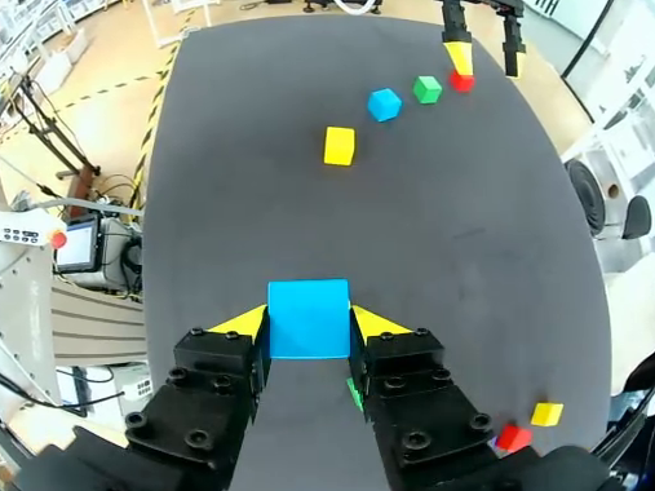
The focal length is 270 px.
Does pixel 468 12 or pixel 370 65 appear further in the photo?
pixel 468 12

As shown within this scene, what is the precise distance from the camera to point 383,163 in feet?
1.018

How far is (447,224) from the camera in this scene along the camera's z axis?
0.296 m

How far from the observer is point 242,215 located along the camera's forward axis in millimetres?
275

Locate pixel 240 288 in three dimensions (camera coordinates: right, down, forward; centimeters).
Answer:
(-8.3, 4.3, 25.3)

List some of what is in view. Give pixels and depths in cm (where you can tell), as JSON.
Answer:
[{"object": "blue cube", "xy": [308, 318]}, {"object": "counter", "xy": [310, 208], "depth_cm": 28.5}, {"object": "green cube", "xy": [352, 393]}]

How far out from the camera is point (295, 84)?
0.338 meters

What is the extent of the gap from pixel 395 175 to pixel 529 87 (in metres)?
2.553

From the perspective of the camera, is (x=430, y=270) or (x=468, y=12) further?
(x=468, y=12)

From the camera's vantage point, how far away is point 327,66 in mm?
356

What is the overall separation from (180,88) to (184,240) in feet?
0.822

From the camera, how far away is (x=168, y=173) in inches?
10.99

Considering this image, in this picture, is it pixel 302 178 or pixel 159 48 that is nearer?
pixel 302 178

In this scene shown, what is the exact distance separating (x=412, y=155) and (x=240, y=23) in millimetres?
425

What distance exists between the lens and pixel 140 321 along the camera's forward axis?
1.890ft

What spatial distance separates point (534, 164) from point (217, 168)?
48.0 centimetres

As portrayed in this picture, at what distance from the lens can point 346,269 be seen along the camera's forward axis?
27.0cm

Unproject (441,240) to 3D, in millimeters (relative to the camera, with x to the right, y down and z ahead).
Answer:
(127, -2, 289)
